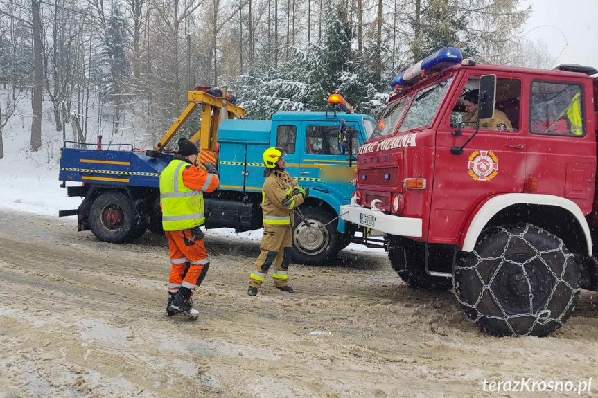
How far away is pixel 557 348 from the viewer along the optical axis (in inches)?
140

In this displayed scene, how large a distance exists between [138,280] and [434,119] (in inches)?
168

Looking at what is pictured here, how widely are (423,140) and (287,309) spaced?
2.32m

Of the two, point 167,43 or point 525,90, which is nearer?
point 525,90

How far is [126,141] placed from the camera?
28812 millimetres

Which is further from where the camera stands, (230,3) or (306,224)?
(230,3)

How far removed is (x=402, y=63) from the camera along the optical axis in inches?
605

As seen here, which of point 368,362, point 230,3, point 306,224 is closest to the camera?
point 368,362

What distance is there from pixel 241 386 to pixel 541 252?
285cm

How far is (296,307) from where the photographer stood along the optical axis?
4656mm

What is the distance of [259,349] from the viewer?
3.44 m

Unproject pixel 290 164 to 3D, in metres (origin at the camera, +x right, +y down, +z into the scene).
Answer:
(-0.14, -0.59, 7.08)

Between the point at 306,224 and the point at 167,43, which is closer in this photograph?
the point at 306,224

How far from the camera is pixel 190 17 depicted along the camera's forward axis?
81.8ft

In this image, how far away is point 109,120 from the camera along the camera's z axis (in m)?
35.7

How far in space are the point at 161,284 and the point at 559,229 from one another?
15.4 ft

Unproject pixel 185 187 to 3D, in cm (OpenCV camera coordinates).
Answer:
(-112, -11, 405)

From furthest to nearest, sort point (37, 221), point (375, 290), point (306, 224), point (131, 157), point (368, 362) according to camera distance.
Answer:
point (37, 221)
point (131, 157)
point (306, 224)
point (375, 290)
point (368, 362)

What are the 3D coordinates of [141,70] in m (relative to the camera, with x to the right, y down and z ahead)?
(-9.47, -7.69, 24.72)

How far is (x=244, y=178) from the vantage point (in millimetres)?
7410

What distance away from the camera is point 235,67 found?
2461cm

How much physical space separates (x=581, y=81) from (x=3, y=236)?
9547 mm

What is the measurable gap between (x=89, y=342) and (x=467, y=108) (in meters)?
3.99
